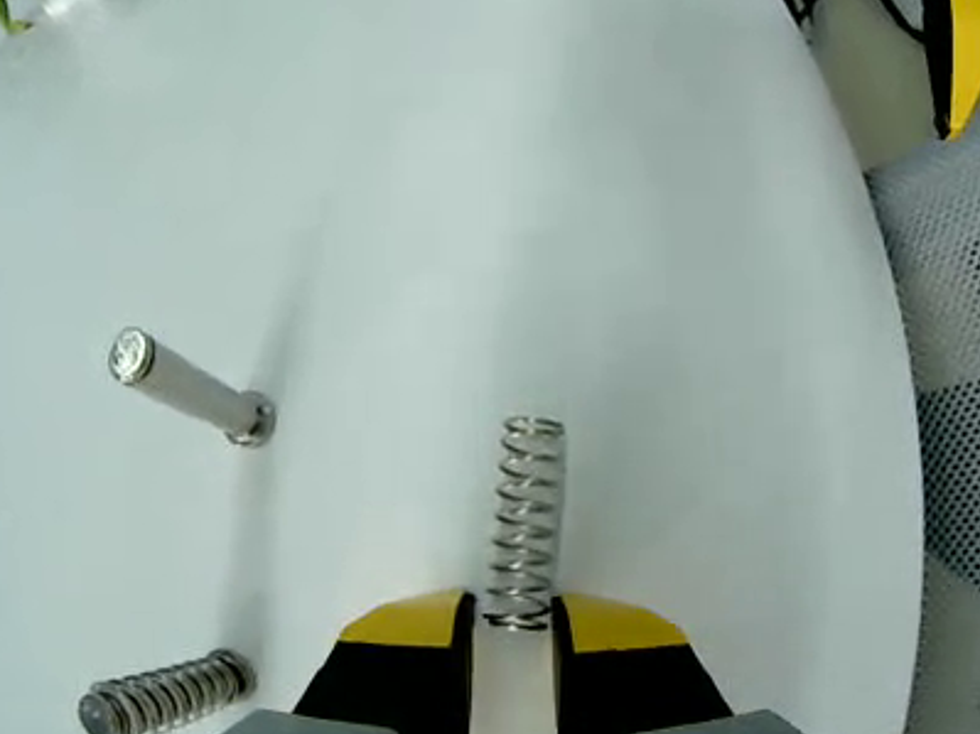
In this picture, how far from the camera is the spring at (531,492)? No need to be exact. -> 12 centimeters
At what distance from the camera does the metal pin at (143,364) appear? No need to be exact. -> 8 centimeters
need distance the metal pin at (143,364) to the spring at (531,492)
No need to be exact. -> 9 centimeters
